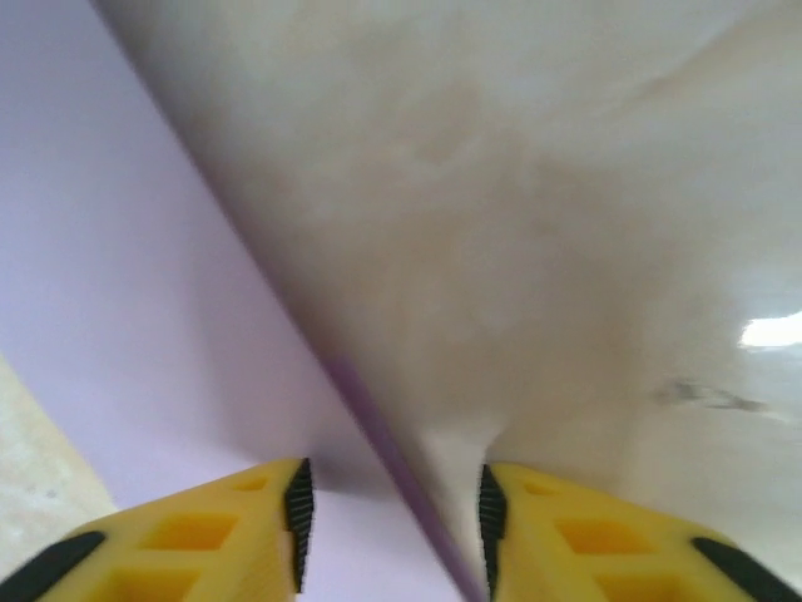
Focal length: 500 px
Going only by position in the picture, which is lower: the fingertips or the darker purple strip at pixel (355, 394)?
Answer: The fingertips.
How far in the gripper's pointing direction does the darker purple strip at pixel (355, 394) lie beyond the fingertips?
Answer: 0.4 in.
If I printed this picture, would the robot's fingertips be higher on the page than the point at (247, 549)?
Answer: Yes.
